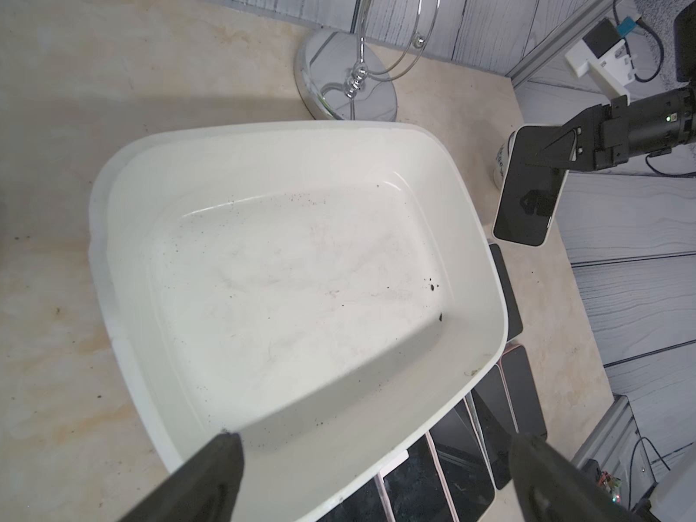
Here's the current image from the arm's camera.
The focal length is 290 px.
Question: For this image, determine the depth of pixel [146, 110]. Use cm.
Answer: ~28.1 cm

Question: I'm wondering how far pixel [619, 156] is from pixel [256, 232]. Use cm.
Answer: ~37.8 cm

Question: dist pixel [399, 176] to pixel [222, 376] in cm?
Answer: ~30.0 cm

Question: Pixel [619, 156]: less than 20 cm from camera? Reply YES or NO.
Answer: NO

